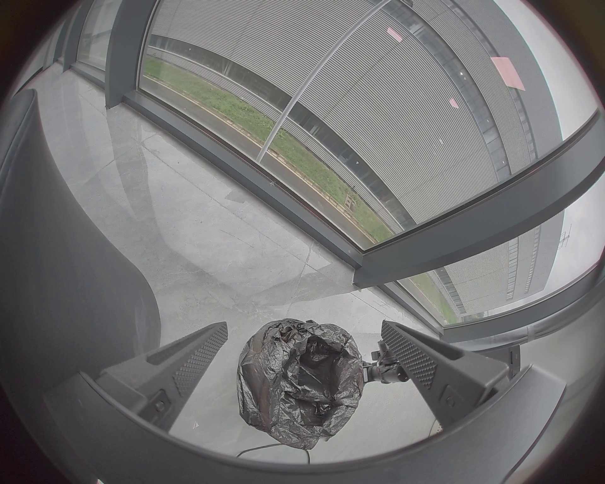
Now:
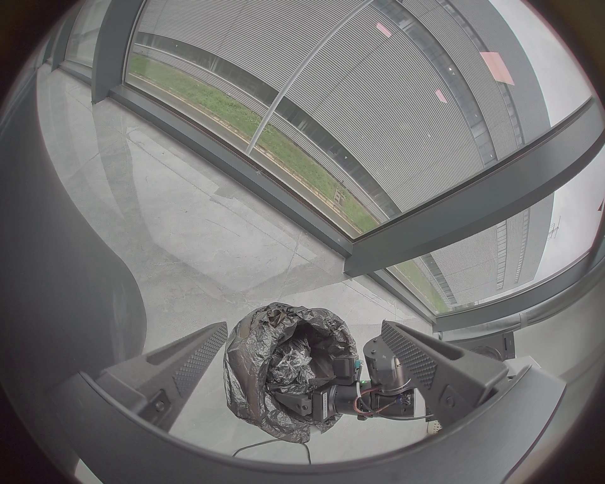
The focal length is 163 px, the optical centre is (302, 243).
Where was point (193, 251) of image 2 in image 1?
[208, 261]
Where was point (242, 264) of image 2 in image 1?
[254, 275]
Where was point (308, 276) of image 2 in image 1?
[318, 287]
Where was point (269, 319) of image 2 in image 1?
[281, 334]
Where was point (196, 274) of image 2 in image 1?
[210, 284]
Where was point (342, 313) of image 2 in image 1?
[350, 324]
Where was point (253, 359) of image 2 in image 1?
[265, 373]
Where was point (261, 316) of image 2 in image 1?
[273, 332]
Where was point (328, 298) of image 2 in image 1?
[337, 309]
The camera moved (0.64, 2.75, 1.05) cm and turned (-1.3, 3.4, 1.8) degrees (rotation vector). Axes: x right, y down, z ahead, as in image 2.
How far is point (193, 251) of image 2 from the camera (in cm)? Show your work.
Same point in image 1: (208, 261)
Lens distortion: too large to triangulate
Depth ~ 37.5 cm
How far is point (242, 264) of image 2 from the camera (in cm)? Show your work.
Same point in image 1: (254, 275)
Lens distortion: small
Without the rotation = (254, 275) rotated by (1.3, -3.4, -1.8) degrees = (245, 273)
Disparity in y = 273 - 264 = 9 px, too small to triangulate
Depth ~ 44.4 cm
